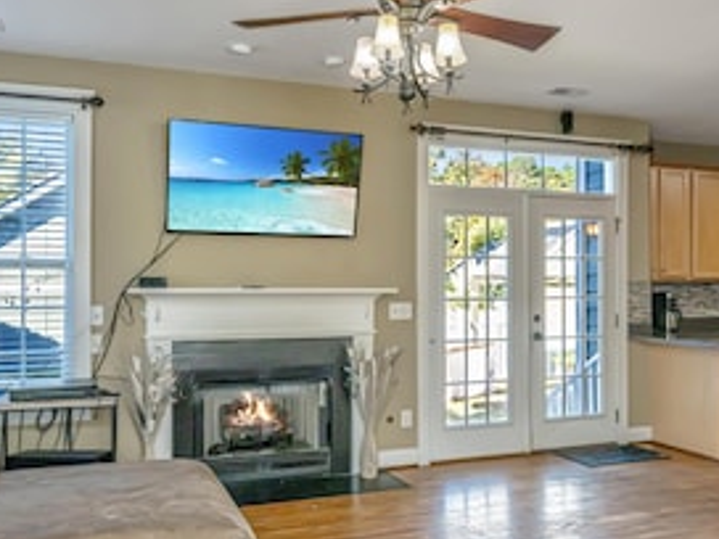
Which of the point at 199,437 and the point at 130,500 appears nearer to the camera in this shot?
the point at 130,500

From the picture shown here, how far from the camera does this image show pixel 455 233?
5533 mm

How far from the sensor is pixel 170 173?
4699 mm

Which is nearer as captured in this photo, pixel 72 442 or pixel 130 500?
pixel 130 500

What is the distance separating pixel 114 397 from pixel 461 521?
203 cm

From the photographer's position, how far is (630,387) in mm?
5997

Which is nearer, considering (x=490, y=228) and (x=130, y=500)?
(x=130, y=500)

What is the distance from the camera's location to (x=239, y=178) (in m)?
4.84

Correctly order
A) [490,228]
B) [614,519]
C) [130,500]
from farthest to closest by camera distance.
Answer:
1. [490,228]
2. [614,519]
3. [130,500]

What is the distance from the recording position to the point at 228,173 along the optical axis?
15.8ft

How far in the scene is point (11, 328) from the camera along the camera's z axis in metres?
4.42

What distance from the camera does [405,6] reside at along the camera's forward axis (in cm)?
273

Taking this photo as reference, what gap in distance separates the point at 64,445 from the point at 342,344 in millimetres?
1846

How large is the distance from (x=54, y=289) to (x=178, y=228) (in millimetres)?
824

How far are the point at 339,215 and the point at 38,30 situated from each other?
207 centimetres

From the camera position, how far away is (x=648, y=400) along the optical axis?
6.04 m

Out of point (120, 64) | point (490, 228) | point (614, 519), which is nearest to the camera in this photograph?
point (614, 519)

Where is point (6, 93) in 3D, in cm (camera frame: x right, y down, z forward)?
(-203, -99, 442)

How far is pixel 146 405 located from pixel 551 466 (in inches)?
113

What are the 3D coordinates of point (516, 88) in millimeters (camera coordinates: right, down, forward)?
(1094, -1227, 5155)

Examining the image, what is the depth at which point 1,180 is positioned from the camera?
4.45 m

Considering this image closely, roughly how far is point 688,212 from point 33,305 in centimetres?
543

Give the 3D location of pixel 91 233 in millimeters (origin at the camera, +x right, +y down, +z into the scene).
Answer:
(-1618, -195, 4550)
